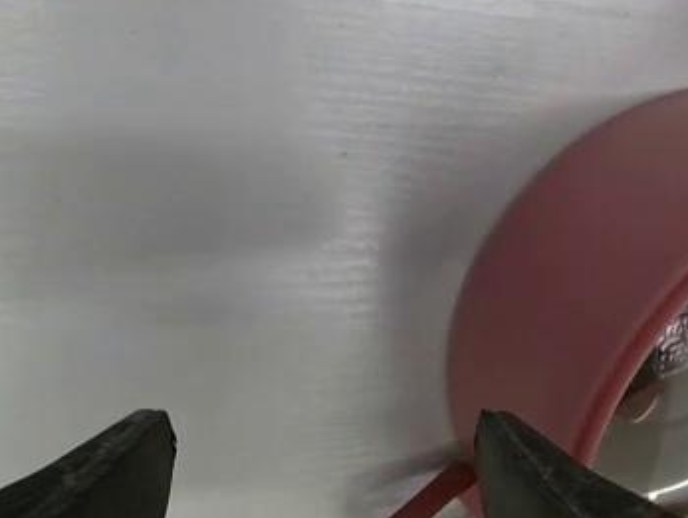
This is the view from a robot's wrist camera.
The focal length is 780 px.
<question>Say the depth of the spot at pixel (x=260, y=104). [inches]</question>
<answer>7.0 inches</answer>
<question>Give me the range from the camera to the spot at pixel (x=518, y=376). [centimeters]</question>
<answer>18.3 centimeters</answer>
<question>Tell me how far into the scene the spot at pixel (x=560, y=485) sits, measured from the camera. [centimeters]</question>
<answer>10.0 centimeters</answer>
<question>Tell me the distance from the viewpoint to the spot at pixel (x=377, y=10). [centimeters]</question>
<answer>17.9 centimeters</answer>
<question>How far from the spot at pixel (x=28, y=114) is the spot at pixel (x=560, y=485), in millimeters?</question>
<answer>131 millimeters</answer>
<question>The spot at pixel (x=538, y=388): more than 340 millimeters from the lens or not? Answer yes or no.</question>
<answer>No</answer>
